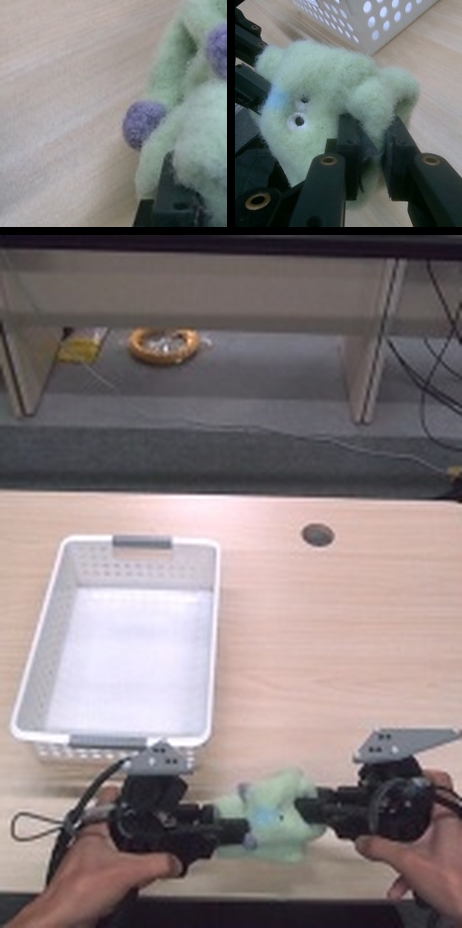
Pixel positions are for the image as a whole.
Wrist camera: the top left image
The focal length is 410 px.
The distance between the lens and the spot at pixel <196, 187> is 8 cm.
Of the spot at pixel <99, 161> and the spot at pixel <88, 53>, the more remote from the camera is the spot at pixel <88, 53>.
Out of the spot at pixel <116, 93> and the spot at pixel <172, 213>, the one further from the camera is the spot at pixel <116, 93>.
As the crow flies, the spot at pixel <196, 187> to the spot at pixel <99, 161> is 9 cm.
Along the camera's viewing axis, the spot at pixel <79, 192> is 15 cm out.
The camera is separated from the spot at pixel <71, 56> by 18 cm.
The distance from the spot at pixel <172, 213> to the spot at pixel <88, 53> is 13 cm.
